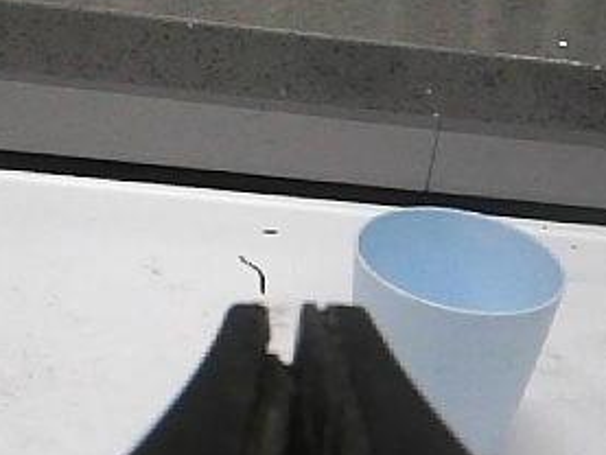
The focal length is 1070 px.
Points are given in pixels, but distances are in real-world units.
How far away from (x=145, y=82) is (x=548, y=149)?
0.744 feet

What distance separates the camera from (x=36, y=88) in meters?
0.575

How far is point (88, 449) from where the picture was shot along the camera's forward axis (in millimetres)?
397

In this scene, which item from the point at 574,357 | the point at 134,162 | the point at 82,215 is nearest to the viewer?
the point at 574,357

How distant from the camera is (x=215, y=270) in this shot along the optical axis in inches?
20.52

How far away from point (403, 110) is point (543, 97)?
7.6cm

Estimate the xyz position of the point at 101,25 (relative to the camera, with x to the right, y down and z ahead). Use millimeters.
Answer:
(-105, -105, 552)

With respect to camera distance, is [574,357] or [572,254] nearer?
[574,357]

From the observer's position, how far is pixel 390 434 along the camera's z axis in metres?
0.093

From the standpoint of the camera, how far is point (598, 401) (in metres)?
0.464

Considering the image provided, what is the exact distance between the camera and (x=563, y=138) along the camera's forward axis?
1.934 ft

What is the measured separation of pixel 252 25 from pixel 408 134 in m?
0.109

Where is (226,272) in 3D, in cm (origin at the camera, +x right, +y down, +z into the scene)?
(-3.7, 2.1, 52.1)

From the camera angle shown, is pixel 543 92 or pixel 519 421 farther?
pixel 543 92

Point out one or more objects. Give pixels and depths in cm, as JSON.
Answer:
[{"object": "cup", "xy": [460, 320], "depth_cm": 35.5}]

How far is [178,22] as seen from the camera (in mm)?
552

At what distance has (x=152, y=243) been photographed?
53.5 cm

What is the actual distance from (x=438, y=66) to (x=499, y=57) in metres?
0.033
